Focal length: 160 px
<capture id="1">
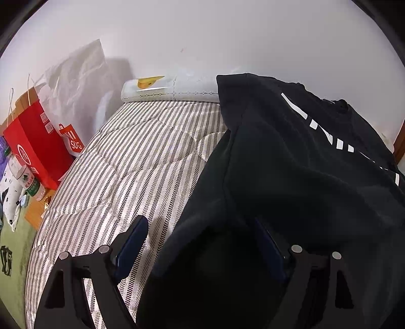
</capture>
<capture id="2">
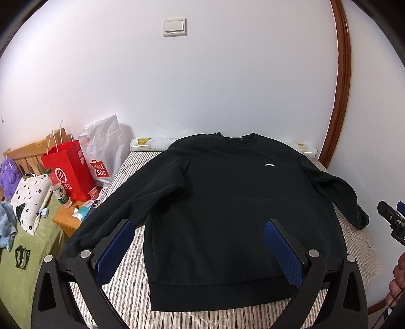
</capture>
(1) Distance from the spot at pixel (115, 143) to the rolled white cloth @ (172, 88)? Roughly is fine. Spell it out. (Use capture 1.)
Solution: Fifteen centimetres.
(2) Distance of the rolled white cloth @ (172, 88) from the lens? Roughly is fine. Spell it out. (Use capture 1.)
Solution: Twenty-six centimetres.
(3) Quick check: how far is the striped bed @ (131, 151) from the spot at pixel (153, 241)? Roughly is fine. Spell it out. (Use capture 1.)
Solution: Twelve centimetres.
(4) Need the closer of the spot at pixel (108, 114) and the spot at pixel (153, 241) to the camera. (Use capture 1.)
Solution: The spot at pixel (153, 241).
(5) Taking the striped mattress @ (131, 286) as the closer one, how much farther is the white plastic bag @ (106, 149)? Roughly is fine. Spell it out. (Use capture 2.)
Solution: Thirty-five centimetres.
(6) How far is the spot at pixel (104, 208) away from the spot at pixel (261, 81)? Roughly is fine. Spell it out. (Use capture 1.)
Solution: Twenty-seven centimetres.
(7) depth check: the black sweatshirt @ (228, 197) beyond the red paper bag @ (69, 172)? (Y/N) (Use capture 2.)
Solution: N.
